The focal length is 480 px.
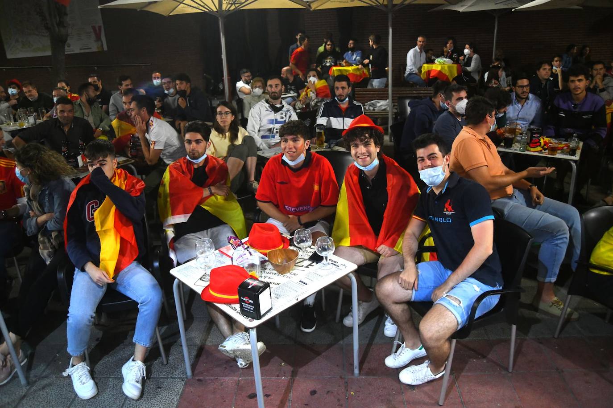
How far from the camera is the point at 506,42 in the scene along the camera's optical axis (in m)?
13.3

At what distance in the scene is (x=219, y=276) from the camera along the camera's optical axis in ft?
7.92

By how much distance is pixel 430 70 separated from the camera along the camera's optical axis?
33.2ft

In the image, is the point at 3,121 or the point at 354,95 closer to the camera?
the point at 3,121

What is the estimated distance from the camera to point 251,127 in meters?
5.41

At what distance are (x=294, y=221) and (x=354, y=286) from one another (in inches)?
39.0

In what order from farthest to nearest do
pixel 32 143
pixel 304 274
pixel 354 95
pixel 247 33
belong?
pixel 247 33 > pixel 354 95 > pixel 32 143 > pixel 304 274

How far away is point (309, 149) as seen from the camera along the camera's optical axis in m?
4.87

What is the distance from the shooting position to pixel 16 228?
12.1ft

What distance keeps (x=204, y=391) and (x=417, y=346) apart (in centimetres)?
133

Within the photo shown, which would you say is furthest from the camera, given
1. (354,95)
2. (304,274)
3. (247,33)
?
(247,33)

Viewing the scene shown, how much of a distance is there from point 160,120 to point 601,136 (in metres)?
4.76

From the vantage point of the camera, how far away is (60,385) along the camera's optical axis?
2990 mm

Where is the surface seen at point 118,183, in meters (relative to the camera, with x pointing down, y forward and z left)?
(-0.14, 3.20, 1.26)

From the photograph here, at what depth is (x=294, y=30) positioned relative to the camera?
45.4 feet

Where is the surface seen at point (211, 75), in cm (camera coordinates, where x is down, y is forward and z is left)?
(-384, 1430, 285)

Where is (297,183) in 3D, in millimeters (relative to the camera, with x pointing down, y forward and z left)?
(-154, 3625, 69)

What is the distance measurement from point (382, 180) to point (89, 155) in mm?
1958

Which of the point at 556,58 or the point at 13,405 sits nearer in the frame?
the point at 13,405

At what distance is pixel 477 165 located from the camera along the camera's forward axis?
133 inches

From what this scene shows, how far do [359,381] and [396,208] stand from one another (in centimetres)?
115

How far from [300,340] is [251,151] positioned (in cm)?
216

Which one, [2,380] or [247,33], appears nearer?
[2,380]
